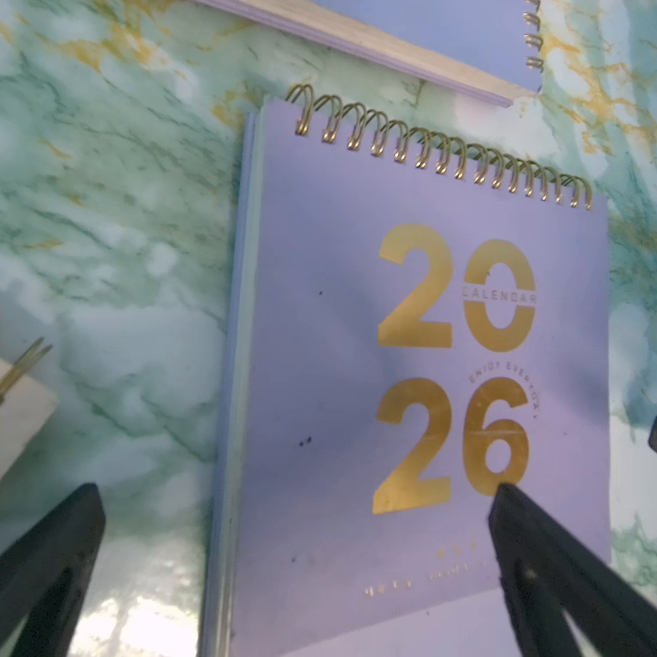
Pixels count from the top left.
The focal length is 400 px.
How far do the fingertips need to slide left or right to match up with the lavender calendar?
Right by 42 mm.
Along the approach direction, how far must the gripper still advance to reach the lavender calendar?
41 mm.
